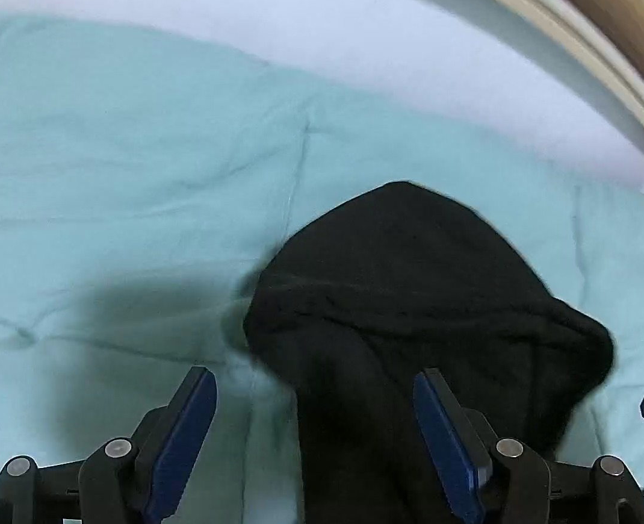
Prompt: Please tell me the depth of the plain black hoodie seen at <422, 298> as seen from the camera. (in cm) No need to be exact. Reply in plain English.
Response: Close to 20 cm.

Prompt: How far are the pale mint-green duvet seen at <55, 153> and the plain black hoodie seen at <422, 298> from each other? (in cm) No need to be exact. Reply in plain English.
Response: Around 26 cm, point to point.

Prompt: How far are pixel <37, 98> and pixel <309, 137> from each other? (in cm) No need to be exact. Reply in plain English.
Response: About 24 cm apart.

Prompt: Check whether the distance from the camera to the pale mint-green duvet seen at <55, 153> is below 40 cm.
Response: Yes.

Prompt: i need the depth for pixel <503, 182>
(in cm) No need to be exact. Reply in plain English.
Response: About 37 cm from the camera.

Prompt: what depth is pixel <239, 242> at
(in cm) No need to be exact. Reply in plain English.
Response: Around 24 cm.

